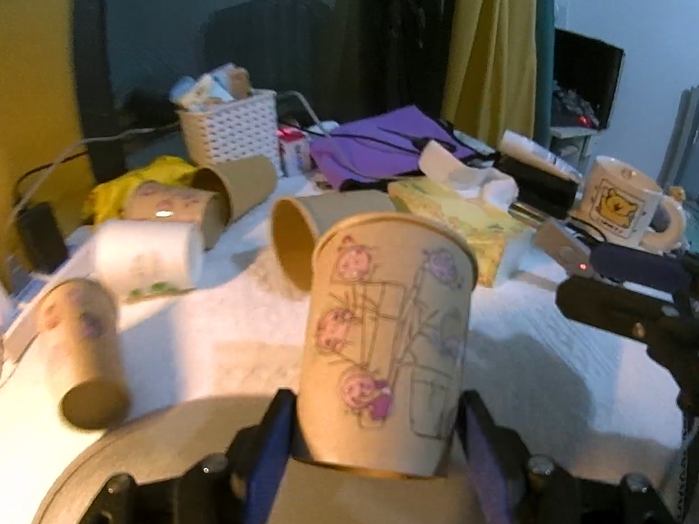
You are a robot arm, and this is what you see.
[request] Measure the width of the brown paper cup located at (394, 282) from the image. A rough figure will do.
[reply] 5 cm
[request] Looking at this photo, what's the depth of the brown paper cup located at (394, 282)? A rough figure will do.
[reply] 11 cm
